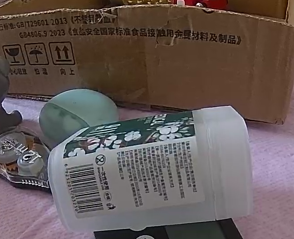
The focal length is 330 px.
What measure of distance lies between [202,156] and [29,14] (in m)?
0.179

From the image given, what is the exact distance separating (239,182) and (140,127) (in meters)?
0.046

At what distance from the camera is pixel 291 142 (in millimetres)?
215

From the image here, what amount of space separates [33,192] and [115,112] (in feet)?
0.249

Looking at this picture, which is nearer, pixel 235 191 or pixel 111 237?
pixel 235 191

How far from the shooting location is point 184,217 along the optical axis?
131mm

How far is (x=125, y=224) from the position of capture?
134mm

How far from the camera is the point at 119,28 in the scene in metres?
0.218

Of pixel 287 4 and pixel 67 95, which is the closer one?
pixel 67 95

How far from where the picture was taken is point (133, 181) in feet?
0.421

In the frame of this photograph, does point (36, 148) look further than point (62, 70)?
No

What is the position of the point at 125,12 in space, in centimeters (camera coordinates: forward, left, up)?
(21.0, 1.5, 6.9)

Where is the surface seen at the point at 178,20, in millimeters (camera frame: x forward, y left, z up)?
(201, -18, 61)

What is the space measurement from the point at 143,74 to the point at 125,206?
120 mm

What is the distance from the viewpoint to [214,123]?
0.429 ft

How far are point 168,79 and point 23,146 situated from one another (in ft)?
0.343

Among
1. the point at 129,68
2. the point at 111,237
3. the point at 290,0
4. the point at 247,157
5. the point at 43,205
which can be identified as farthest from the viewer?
the point at 290,0

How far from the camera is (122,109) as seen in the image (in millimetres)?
253

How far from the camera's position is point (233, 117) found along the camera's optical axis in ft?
0.437

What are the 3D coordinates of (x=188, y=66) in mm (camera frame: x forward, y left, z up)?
(216, -26, 35)

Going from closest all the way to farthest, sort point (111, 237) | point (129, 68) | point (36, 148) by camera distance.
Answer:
point (111, 237)
point (36, 148)
point (129, 68)

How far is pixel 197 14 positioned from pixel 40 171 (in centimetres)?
13.0

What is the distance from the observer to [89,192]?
131mm
